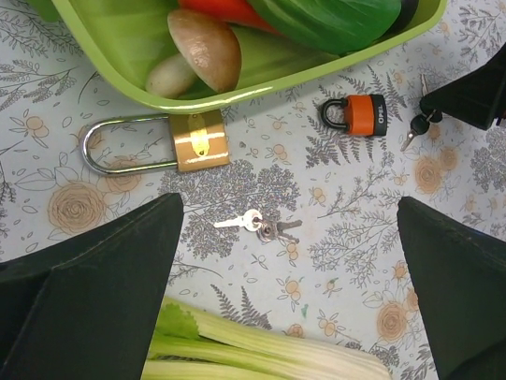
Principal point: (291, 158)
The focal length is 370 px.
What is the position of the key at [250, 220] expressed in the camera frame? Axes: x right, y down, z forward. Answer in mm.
(-39, 57, 339)
